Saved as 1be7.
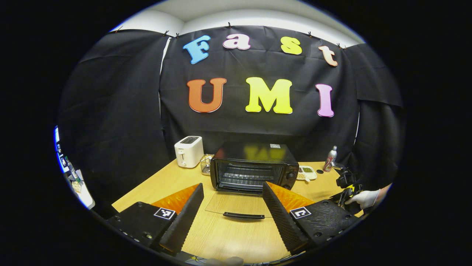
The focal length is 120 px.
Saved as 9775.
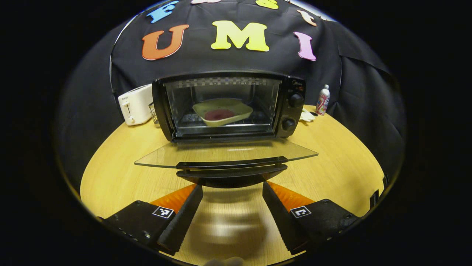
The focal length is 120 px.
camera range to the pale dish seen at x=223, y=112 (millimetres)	294
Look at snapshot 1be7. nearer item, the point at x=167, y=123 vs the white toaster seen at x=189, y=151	white toaster seen at x=189, y=151
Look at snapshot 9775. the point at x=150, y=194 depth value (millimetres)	152
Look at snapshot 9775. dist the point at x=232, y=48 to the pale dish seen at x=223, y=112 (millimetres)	461
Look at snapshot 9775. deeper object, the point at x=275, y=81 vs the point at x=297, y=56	point at x=297, y=56
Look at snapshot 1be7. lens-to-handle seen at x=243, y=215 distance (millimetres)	301
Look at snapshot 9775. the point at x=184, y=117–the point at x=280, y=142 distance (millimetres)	262
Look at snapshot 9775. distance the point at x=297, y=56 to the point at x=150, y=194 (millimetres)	925
